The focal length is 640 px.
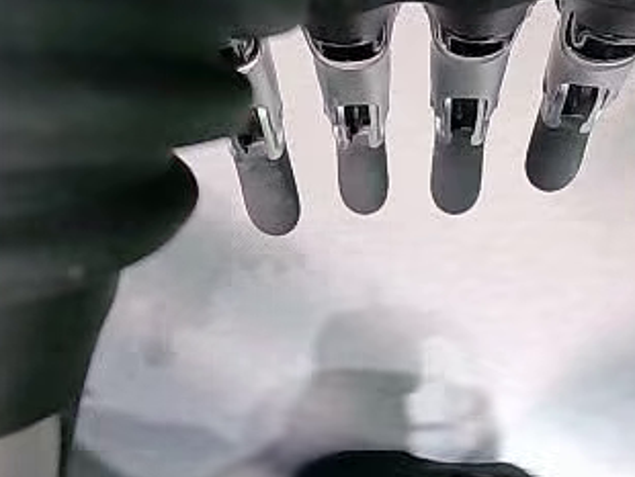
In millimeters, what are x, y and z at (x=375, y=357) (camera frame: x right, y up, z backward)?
(49, -101, -546)

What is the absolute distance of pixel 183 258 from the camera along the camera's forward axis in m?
0.588

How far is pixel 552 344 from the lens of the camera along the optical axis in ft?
1.747

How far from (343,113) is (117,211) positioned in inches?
4.50

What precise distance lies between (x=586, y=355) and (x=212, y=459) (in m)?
0.331

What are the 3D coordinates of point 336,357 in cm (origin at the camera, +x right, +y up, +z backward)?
(1.6, -10.1, -55.0)

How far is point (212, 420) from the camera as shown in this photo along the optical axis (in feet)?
1.787

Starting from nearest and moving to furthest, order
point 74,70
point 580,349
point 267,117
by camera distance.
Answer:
point 74,70 → point 267,117 → point 580,349

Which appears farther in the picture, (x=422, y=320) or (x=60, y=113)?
(x=422, y=320)

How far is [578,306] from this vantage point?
539mm

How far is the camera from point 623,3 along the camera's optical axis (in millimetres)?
94

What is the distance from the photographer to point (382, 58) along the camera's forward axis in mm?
149

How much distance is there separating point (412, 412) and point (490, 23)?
0.459 meters

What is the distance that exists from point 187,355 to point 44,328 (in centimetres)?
51.8

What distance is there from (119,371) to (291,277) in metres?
0.165

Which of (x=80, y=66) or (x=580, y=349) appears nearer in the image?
(x=80, y=66)

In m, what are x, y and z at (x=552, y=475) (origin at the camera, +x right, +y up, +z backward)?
(0.195, -0.196, -0.502)

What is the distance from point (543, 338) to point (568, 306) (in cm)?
3.6

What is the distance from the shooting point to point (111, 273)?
0.199 feet

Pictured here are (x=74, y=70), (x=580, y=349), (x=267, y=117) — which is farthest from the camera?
(x=580, y=349)

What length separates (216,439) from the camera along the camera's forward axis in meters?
0.540

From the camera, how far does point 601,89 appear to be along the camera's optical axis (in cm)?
14.2

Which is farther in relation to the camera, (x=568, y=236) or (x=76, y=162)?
(x=568, y=236)
